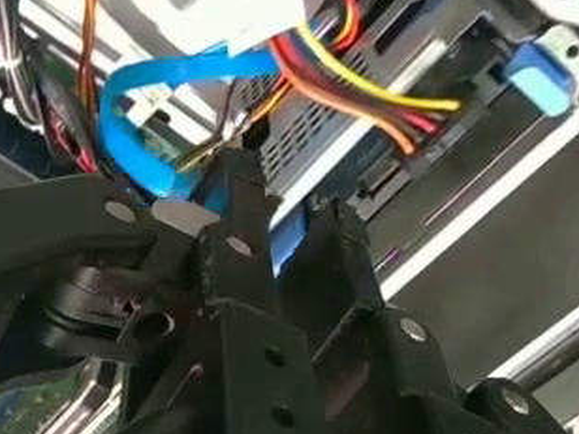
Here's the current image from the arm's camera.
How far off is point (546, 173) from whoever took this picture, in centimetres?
28.9
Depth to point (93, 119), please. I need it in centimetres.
28.0
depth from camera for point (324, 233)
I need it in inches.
5.9
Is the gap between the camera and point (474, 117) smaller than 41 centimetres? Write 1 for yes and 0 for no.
1
